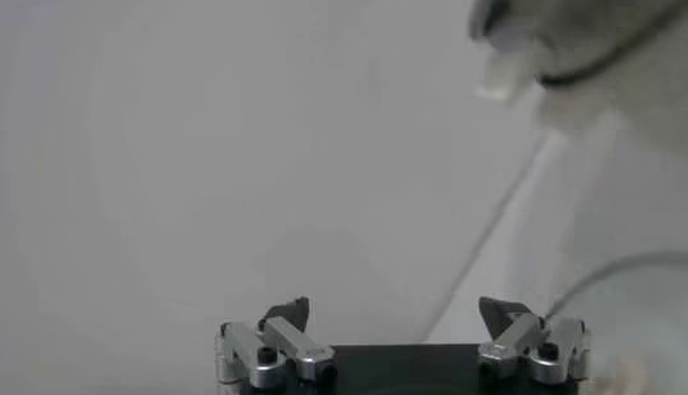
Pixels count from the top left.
Prompt: the depth at the spot at pixel (97, 66)? Reply in plain English.
Response: Seen from the camera, the spot at pixel (97, 66) lies at a depth of 62.1 centimeters.

Prompt: Compared with the spot at pixel (608, 0), is the spot at pixel (76, 26) closer to the camera?
Response: No.

Prompt: Tell me: the spot at pixel (521, 75) or the spot at pixel (372, 220), which is nearer the camera? Reply in plain English.
Response: Out of the spot at pixel (521, 75) and the spot at pixel (372, 220), closest to the camera is the spot at pixel (521, 75).

Prompt: Please tell me the depth of the spot at pixel (71, 50) as seen from the camera. Reply in plain English.
Response: The spot at pixel (71, 50) lies at roughly 61.8 centimeters from the camera.

Prompt: distance the spot at pixel (97, 66) and the spot at pixel (521, 75)
Reply in plain English.
Response: From the spot at pixel (97, 66) to the spot at pixel (521, 75) it is 58.6 centimeters.

Prompt: Estimate the camera's range to the spot at pixel (455, 284). Reply in plain English.
Response: The spot at pixel (455, 284) sits 68.5 centimeters from the camera.

Prompt: Please estimate how far the spot at pixel (455, 284) lies from the spot at pixel (76, 26). Reply in plain English.
Response: distance from the spot at pixel (455, 284) to the spot at pixel (76, 26) is roughly 67.4 centimeters

